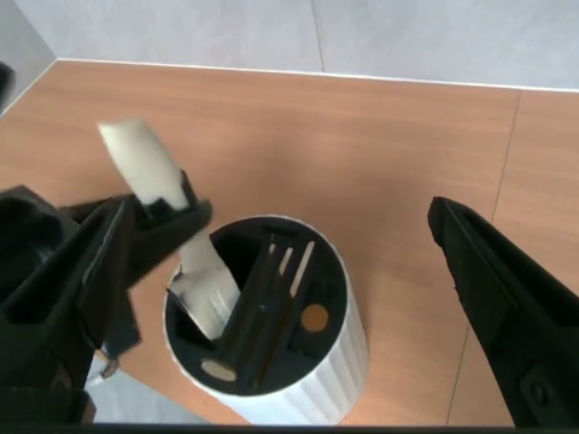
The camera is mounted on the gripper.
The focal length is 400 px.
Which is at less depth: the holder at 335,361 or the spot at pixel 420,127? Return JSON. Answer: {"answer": "holder at 335,361"}
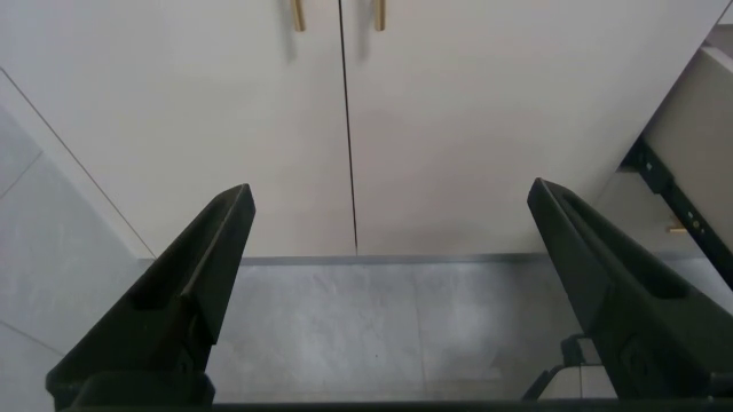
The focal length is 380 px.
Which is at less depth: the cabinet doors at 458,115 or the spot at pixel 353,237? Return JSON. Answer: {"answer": "cabinet doors at 458,115"}
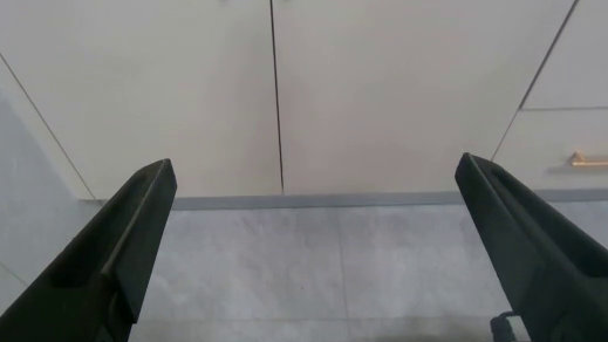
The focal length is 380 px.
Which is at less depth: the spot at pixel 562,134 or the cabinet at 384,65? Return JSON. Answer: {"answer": "cabinet at 384,65"}
